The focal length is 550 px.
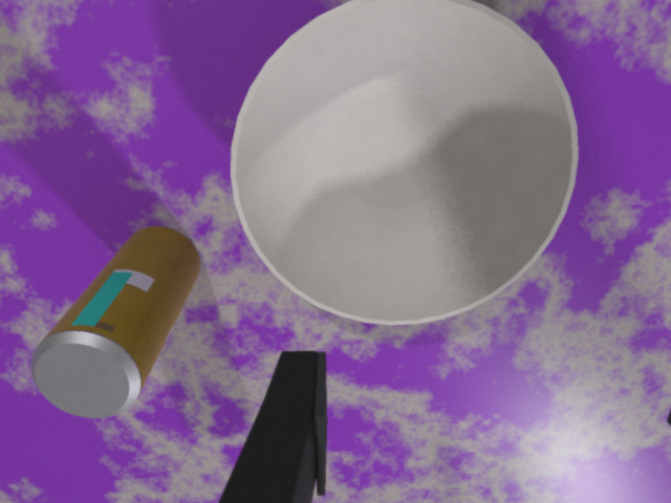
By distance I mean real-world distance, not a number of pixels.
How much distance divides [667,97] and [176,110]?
0.984 ft

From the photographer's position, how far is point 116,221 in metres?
0.374

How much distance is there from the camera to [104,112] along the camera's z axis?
342 mm

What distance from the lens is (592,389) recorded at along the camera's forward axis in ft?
1.414

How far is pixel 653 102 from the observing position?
13.19 inches

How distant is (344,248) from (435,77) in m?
0.120

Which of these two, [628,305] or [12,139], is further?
[628,305]

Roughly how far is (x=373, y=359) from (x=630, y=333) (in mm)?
191

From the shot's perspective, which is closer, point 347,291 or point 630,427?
point 347,291

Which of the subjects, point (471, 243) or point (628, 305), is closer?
point (471, 243)

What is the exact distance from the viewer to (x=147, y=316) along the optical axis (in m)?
0.290

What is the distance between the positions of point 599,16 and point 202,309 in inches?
12.51

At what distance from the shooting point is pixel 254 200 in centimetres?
31.9

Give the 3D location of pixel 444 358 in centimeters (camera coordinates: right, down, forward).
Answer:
(8.3, 8.2, 42.0)

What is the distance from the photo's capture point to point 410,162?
0.349 m

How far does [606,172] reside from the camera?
354 millimetres

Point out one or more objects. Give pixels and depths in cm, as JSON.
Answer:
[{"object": "bowl", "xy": [404, 158], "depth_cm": 34.8}, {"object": "can", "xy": [117, 326], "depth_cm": 26.9}]

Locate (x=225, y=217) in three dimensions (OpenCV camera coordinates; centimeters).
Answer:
(-7.4, -2.3, 37.2)
